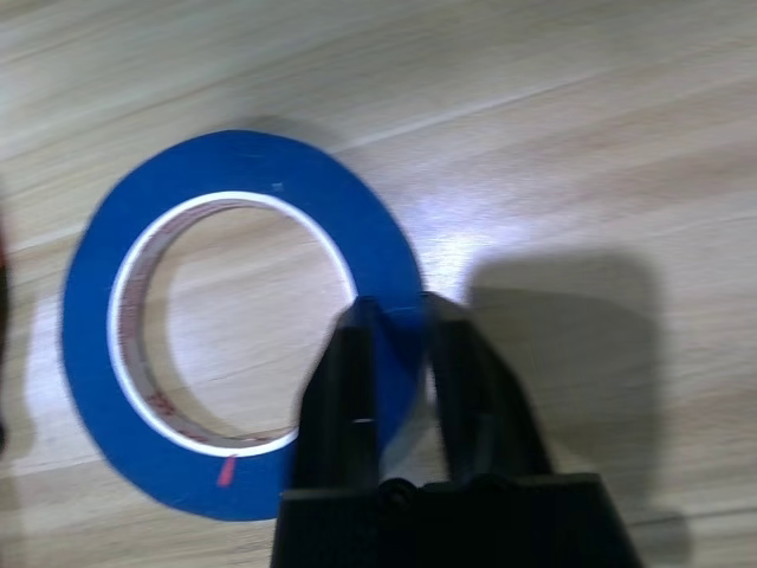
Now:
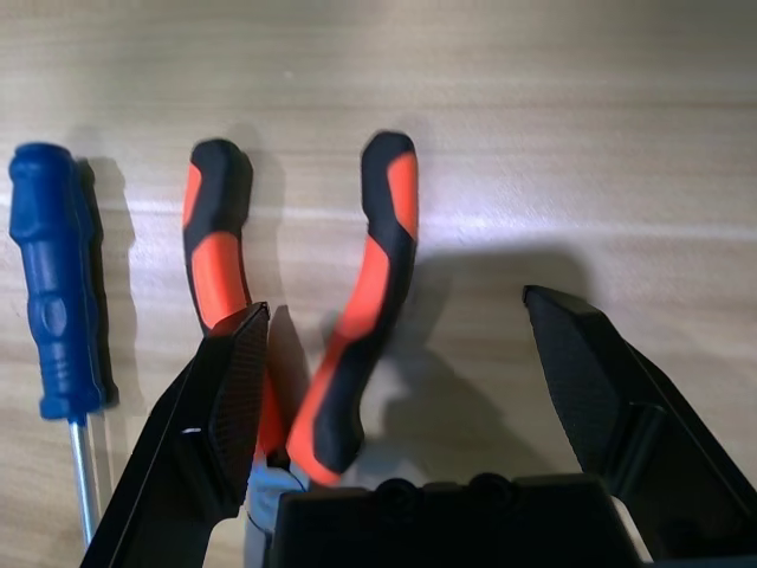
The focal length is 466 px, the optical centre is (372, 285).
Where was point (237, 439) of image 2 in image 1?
on the gripper
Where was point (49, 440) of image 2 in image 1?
out of view
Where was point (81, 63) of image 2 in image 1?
out of view
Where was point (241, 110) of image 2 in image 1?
out of view
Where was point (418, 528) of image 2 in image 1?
on the gripper
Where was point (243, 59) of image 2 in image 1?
out of view
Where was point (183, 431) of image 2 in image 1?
on the gripper
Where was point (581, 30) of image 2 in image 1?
[78, 57]
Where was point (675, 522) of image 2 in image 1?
on the gripper
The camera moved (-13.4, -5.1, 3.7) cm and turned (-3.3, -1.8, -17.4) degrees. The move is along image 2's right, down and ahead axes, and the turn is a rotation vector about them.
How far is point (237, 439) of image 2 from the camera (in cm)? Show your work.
In image 1: it moves with the camera, so can't triangulate
Depth ≈ 9.6 cm
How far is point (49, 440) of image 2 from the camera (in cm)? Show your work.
In image 1: out of view, so can't triangulate
Depth ≈ 16.2 cm
